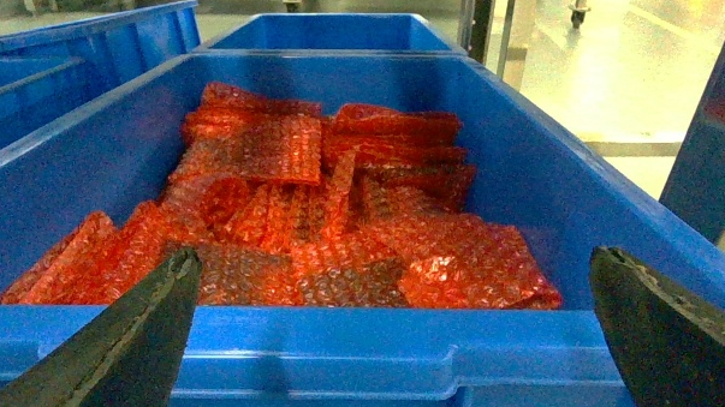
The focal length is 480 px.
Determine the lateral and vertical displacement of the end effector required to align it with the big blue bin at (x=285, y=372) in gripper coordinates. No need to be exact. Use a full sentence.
To line the gripper up with the big blue bin at (x=285, y=372) in its own frame, it should move 3 cm to the left and 6 cm down.
